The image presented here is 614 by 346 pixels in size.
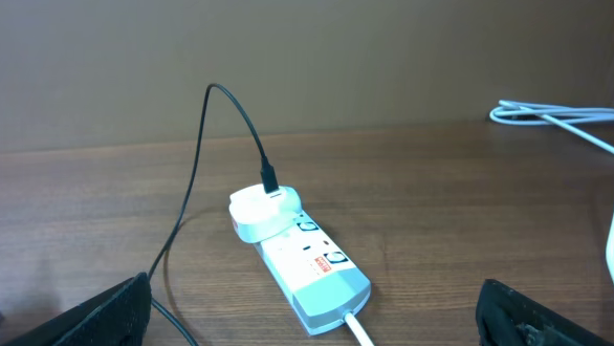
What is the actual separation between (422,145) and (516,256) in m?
0.254

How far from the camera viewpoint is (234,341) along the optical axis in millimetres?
272

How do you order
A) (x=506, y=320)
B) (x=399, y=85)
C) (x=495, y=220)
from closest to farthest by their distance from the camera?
(x=506, y=320) → (x=495, y=220) → (x=399, y=85)

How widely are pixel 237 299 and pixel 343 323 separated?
0.326 ft

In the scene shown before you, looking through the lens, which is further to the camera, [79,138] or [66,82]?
[79,138]

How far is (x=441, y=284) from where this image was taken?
0.301m

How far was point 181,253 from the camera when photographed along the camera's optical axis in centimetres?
37.0

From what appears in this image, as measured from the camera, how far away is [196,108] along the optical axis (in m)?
0.613

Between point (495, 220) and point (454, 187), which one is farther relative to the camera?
point (454, 187)

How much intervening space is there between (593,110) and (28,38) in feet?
3.080

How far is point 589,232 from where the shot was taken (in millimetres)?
340

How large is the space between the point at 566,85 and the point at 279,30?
1.640ft

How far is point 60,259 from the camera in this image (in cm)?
37.7

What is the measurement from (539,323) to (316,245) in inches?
10.32

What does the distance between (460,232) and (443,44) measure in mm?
336

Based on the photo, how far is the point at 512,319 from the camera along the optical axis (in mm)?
77

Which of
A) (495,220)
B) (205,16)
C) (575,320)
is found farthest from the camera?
(205,16)

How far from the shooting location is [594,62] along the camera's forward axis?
0.551m

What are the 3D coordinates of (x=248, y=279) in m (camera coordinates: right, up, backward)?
(-0.056, -0.102, -0.328)

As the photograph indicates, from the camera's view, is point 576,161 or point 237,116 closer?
point 576,161

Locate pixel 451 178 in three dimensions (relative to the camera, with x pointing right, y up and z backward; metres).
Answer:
(0.193, -0.008, -0.449)

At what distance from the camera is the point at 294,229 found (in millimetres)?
344

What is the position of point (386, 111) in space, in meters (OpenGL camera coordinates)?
(0.143, 0.110, -0.607)
